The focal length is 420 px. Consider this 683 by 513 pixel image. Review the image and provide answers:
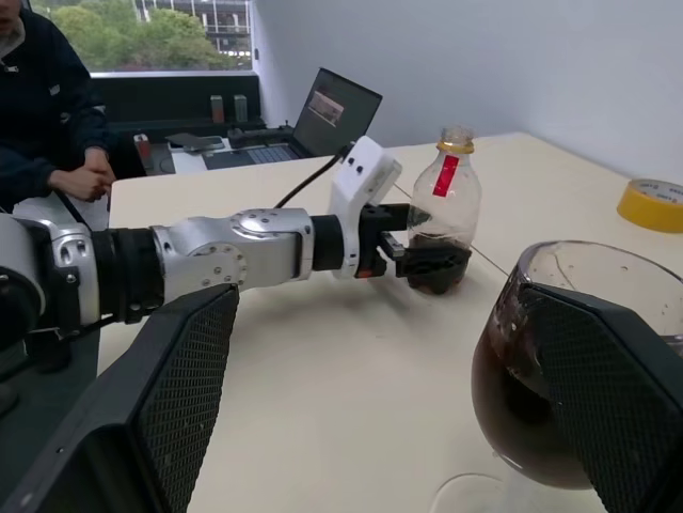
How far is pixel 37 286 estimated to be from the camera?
0.230 m

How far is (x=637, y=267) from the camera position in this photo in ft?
0.531

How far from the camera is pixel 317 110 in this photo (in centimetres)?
117.8

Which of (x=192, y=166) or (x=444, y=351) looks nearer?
(x=444, y=351)

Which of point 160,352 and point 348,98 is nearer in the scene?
point 160,352

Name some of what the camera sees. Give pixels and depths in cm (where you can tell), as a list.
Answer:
- bowl (533, 385)
- seated person (42, 108): 100.0 cm

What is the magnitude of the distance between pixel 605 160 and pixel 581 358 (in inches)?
32.02

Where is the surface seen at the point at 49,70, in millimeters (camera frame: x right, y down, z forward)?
(-686, -453, 993)

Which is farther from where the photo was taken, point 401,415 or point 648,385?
point 401,415

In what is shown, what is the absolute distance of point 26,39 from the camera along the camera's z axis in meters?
0.950

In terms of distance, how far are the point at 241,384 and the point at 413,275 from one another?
0.579ft

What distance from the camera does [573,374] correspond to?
0.271 feet

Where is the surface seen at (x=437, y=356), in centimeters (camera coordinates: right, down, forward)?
(8.1, 7.9, 34.3)

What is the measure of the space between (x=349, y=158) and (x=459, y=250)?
5.17 inches

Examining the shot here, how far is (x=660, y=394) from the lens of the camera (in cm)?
6.1

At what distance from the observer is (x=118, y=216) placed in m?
0.512

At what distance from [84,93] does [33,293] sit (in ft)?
3.466

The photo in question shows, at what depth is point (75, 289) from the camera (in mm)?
249
